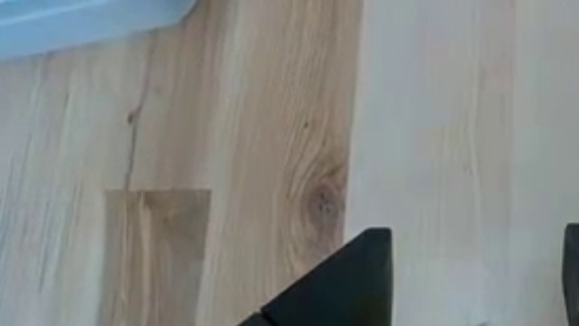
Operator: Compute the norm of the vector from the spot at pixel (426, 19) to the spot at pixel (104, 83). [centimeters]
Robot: 11.4 cm
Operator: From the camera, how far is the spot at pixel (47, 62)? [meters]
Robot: 0.258 m
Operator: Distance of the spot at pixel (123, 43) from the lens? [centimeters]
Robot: 24.0 cm
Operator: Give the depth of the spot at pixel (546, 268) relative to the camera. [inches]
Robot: 5.9 in
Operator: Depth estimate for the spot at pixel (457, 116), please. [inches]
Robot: 6.7 in
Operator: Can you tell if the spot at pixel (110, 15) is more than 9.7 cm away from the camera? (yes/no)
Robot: Yes
